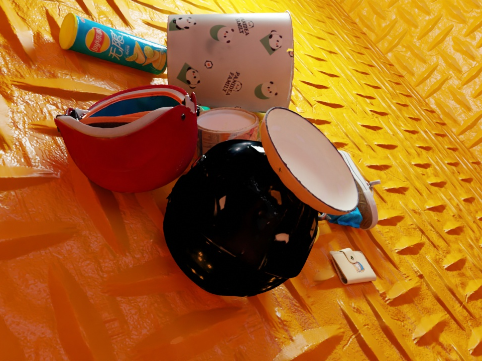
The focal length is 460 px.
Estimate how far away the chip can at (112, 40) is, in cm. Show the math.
Edges: (60, 28), (166, 65)
True size parallel to the image plane ≈ 23.5 cm
Size in the image = √((166 - 60)² + (65 - 28)²) = 112 px
Depth = focal length · true size / size in the image = 460 · 23.5 / 112 = 96.5 cm
